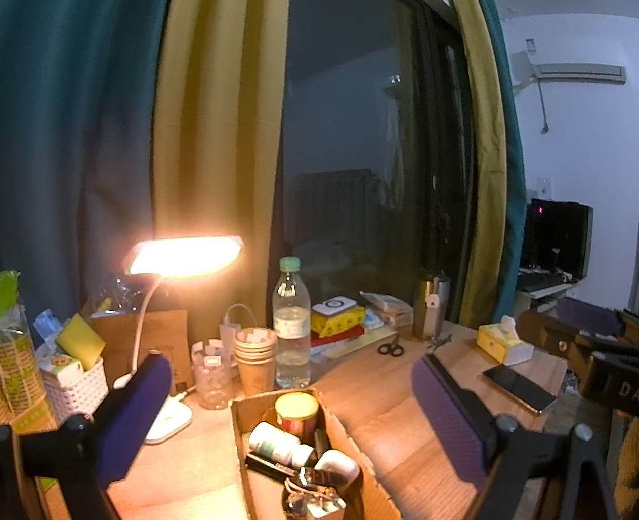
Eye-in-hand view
I'd like to know how much farther the spot at pixel <73, 48> is than the spot at pixel <45, 400> from where the camera is. Report lengths in centimetres.
8.6cm

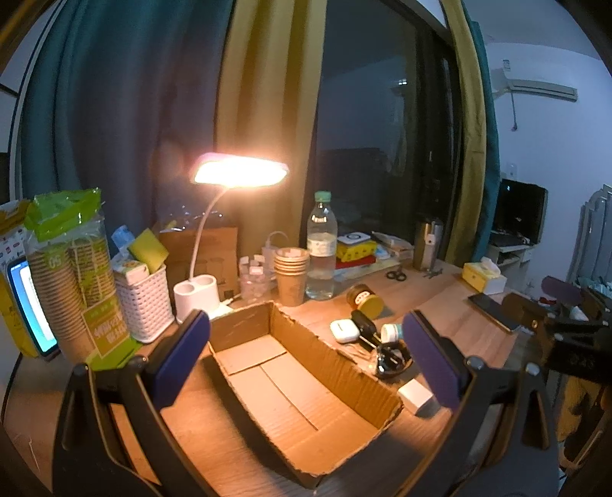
I'd like to know how much farther the spot at pixel <417, 152> is than the spot at pixel <375, 306> from where the camera is. Report lengths in centimetres.
73.6cm

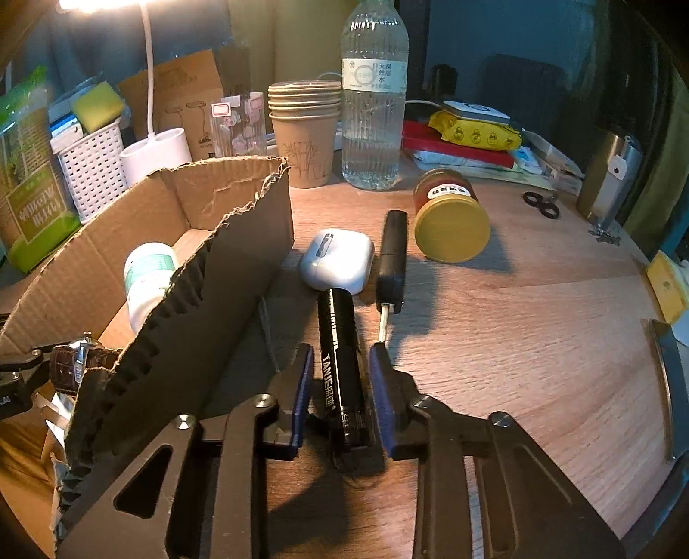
I'd like to know how much farther the spot at pixel <280, 135> is than the spot at pixel <532, 425> from where the camera is. Report lengths in centimetres.
12.4cm

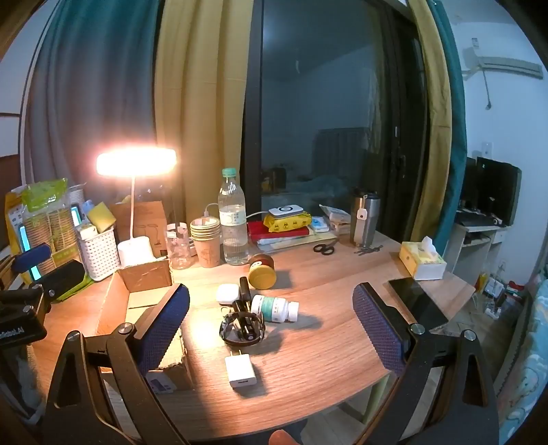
I'd like to know how much farther the spot at pixel <286, 121> is than the spot at pixel <175, 252> from where the camera is. Report lengths in centimetres.
27.1cm

